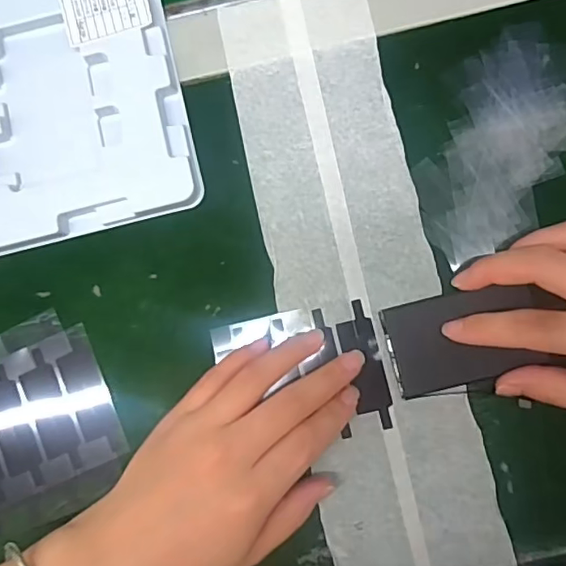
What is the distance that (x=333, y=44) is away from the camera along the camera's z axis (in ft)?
1.013

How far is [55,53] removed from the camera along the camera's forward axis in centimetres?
31.1

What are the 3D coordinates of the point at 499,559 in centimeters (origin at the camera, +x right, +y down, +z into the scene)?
(11.2, 14.0, 28.8)

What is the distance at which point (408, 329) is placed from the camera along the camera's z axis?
0.980 ft

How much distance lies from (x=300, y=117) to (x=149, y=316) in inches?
5.63

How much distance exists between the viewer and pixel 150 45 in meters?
0.307

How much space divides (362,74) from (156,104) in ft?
0.394

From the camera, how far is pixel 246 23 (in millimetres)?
311

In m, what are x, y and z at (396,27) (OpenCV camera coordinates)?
(0.068, -0.152, 0.307)

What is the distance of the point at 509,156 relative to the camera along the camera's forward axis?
29.9 centimetres

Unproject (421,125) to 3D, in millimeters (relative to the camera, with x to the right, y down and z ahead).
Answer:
(80, -92, 304)

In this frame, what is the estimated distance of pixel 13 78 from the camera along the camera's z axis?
1.044 ft

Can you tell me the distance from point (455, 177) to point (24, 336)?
0.852 feet

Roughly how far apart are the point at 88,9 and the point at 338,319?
23.0cm

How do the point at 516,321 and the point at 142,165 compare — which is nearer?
the point at 516,321

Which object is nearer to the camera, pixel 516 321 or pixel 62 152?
pixel 516 321

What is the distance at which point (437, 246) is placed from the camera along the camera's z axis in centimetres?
30.1

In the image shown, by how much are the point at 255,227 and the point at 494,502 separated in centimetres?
19.3

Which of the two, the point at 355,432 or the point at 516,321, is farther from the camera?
the point at 355,432

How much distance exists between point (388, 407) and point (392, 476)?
35 mm

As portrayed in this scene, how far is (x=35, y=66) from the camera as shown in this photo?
1.035 ft
